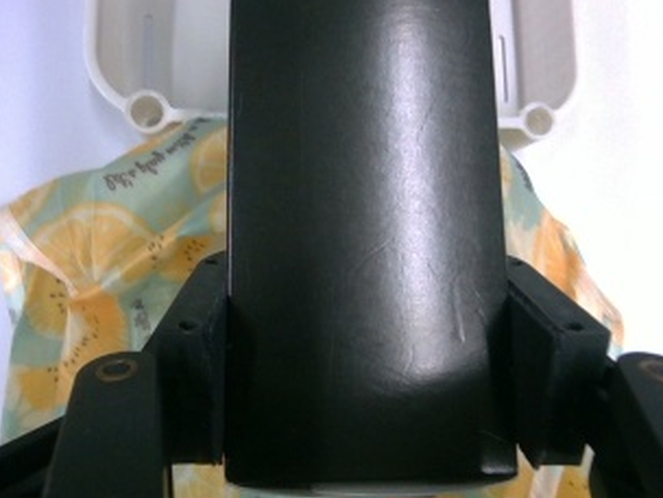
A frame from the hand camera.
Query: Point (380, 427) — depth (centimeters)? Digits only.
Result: 8.1
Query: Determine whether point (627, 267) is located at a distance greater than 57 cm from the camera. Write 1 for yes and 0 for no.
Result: 0
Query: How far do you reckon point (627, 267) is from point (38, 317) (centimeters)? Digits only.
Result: 27.7
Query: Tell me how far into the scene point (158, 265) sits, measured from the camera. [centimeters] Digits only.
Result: 15.1
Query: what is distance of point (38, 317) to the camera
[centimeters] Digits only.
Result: 17.9
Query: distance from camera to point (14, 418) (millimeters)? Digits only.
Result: 168
